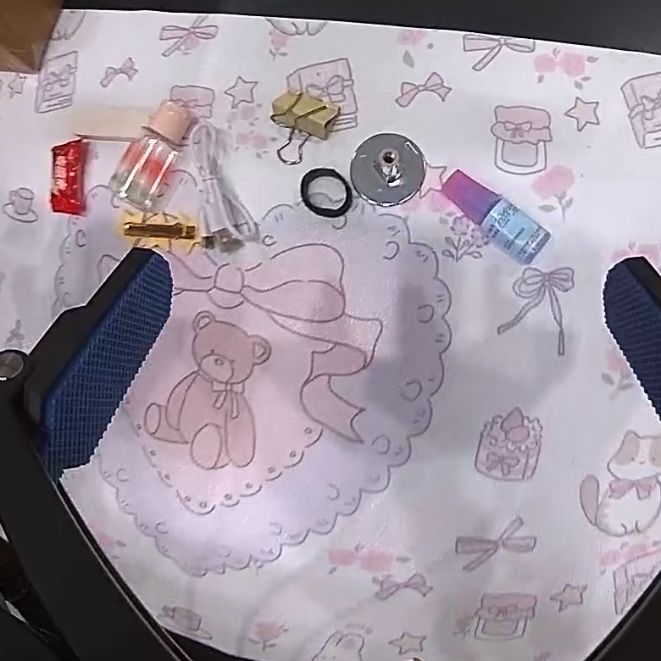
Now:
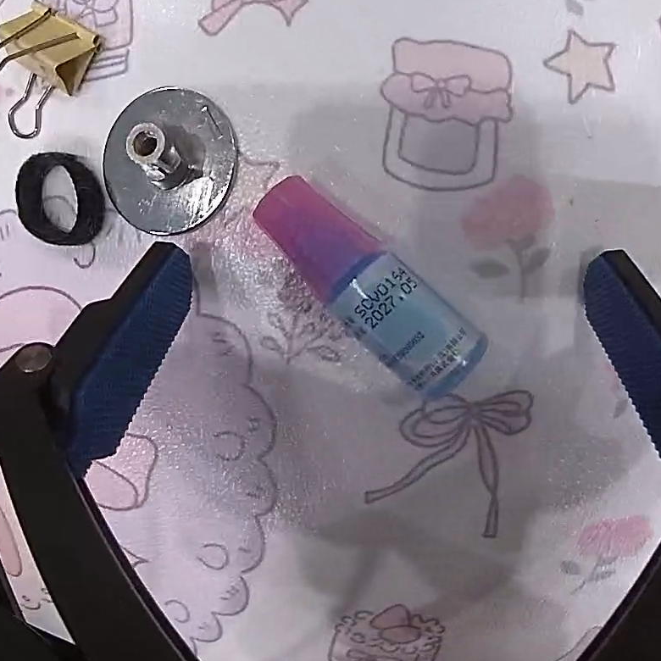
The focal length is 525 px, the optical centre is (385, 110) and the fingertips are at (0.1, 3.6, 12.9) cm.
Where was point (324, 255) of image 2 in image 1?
[477, 202]
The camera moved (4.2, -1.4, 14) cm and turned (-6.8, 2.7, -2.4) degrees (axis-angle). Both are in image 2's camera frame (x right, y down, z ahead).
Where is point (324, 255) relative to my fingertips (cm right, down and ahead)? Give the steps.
In image 1: (477, 202)
Lens distortion: small
With the camera's turn undone = (477, 202) rotated by (6.8, -2.7, 2.4) degrees = (448, 142)
Disparity in x = 448 - 324 = 124 px
Pixels from centre = 448 - 385 = 63 px
Depth = (focal length * move right - pixels from centre * move ahead) / disparity = (525 * 4.2 - 63 * 14) / 124 = (2205 - 882) / 124 = 1323 / 124 = 10.7 cm
Right of the camera = (x - centre x) * depth / focal length = (324 - 385) * 10.7 / 525 = -1.2 cm
Down from the camera = (y - centre y) * depth / focal length = (255 - 110) * 10.7 / 525 = 3.0 cm
From the fingertips = (right, down, depth) - fingertips = (-1.2, 3.0, 10.7) - (0.1, 3.6, 12.9) = (-1.3, -0.6, -2.2) cm
Would the fingertips close on that exact spot? maybe
